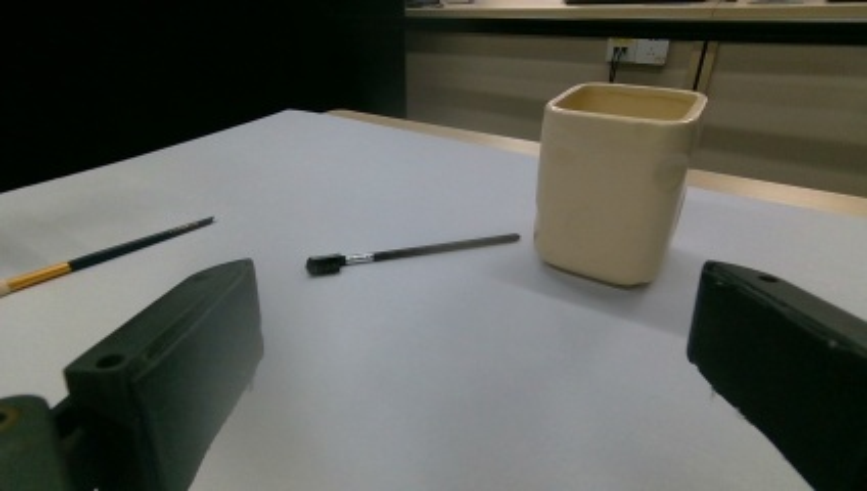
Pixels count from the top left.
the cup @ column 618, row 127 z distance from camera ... 23.7 cm
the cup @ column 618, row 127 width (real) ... 8.1 cm
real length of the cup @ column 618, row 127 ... 13.1 cm
